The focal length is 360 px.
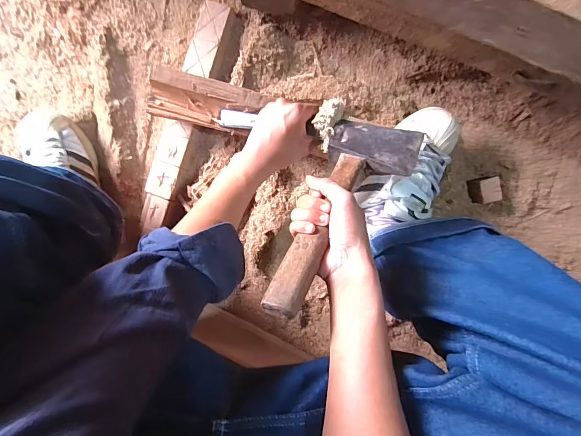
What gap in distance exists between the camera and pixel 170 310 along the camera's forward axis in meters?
0.31

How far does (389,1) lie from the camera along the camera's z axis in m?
0.44

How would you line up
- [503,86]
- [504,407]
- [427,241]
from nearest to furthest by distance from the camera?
[504,407], [427,241], [503,86]

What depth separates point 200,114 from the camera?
0.56m

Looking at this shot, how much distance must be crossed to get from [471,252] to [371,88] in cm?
31.3

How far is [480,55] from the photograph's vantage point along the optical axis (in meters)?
0.52

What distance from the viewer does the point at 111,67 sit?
2.035 ft

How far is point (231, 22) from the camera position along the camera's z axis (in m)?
0.59

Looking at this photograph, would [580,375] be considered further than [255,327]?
No

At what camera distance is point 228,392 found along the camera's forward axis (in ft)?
1.20

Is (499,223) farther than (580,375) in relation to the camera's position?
Yes

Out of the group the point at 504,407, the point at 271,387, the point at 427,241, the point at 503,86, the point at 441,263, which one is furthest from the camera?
the point at 503,86

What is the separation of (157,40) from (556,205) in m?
0.74

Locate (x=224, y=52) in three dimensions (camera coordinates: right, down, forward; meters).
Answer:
(-0.112, -0.278, 0.600)

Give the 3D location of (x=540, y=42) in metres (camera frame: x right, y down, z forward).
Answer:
(0.275, -0.193, 0.408)

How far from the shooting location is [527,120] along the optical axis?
0.61 metres

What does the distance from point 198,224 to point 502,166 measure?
1.682 ft

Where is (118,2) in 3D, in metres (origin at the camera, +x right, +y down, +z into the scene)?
(-0.306, -0.382, 0.626)

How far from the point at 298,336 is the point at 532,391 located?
38.4 centimetres

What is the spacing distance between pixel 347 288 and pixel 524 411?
163 mm

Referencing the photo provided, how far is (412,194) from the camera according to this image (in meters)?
0.52

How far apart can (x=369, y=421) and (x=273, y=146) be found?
31.7 cm

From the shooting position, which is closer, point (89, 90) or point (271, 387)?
point (271, 387)
